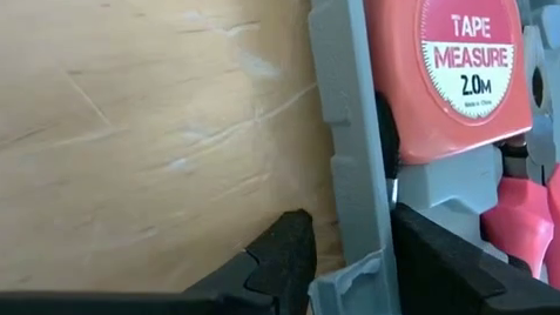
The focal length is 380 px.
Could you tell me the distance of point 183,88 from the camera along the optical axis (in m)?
0.09

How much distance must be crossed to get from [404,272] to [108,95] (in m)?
0.07

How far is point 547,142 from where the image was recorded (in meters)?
0.13

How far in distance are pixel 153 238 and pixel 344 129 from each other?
0.05m

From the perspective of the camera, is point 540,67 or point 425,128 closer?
point 425,128

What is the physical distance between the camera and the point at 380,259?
0.305 ft

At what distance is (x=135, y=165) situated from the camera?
0.08 metres

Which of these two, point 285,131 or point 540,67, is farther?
point 540,67

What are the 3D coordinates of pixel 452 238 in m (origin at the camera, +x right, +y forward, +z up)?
(0.036, 0.078, -0.017)

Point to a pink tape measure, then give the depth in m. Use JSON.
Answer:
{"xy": [445, 51], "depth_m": 0.098}

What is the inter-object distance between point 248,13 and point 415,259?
0.227 ft

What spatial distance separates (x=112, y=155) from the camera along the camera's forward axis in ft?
0.27

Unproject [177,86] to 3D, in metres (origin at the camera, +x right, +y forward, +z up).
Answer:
(-0.023, 0.087, 0.016)

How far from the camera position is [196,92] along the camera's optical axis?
89 mm

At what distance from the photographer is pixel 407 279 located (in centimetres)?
8.3

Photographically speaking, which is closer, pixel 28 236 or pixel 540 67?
pixel 28 236

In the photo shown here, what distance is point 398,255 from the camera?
3.49 inches

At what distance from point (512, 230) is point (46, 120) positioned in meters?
0.14
